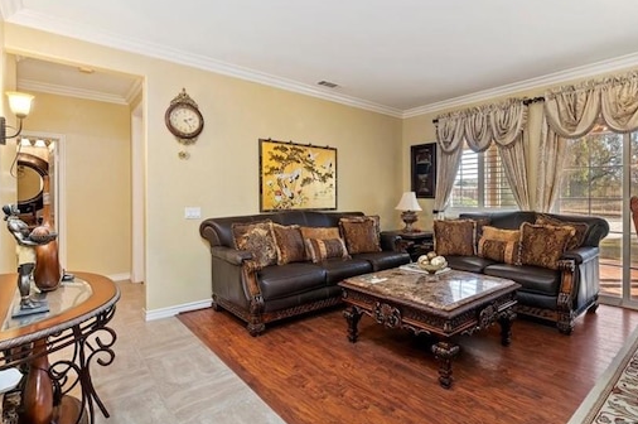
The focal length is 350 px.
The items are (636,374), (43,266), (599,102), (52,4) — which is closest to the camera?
(43,266)

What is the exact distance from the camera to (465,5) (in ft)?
8.47

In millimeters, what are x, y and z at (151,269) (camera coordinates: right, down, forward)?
(-1658, 572, 3710)

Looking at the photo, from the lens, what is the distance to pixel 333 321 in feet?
11.4

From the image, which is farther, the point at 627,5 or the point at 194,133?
the point at 194,133

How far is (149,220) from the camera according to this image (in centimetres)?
366

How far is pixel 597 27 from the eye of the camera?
2798mm

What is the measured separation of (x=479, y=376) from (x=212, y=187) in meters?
3.20

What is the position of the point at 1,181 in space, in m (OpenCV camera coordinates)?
(-2.31, -0.23, 2.80)

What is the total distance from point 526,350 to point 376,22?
2.97 metres

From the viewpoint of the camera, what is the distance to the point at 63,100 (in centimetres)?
489

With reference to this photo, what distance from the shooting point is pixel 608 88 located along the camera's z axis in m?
3.47

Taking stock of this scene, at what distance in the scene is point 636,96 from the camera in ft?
10.8

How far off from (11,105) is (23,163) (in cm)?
242

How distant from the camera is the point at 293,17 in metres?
2.89

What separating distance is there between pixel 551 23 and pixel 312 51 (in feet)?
7.27

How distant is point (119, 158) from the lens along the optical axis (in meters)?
5.35

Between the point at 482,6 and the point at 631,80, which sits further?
the point at 631,80

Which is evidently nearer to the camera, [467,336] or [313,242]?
[467,336]

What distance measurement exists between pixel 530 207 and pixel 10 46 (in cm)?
544

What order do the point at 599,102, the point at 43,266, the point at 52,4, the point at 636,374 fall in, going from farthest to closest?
1. the point at 599,102
2. the point at 52,4
3. the point at 636,374
4. the point at 43,266

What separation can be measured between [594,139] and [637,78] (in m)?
0.72

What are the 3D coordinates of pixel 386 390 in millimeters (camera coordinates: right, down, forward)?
(440, 1132, 2215)
